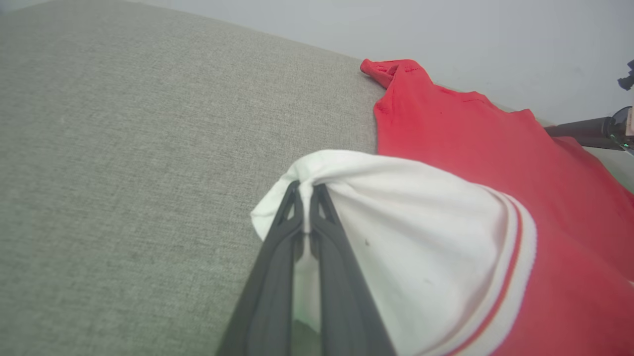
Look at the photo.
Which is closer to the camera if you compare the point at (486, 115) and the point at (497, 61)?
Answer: point at (486, 115)
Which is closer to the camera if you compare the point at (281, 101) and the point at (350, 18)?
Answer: point at (281, 101)
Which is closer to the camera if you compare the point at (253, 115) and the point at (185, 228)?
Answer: point at (185, 228)
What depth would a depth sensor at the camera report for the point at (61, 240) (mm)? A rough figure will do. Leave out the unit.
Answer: 106
